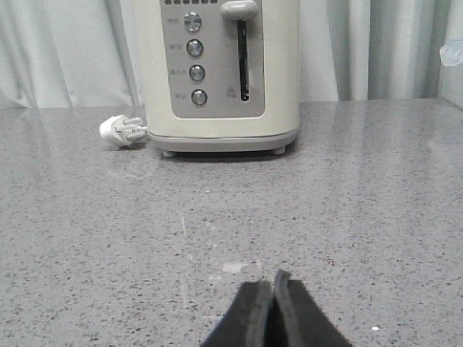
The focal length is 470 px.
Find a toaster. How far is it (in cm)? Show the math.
Position in the image: (223, 73)
Endpoints: (142, 75), (299, 75)
Span in the image = 299 - 142 = 157 px
Actual span ≈ 14.2 cm
Depth = focal length × actual span / span in the image = 470 × 14.2 / 157 = 42.5 cm
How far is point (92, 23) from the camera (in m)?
0.628
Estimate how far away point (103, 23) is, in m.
0.628
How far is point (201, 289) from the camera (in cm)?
26.1
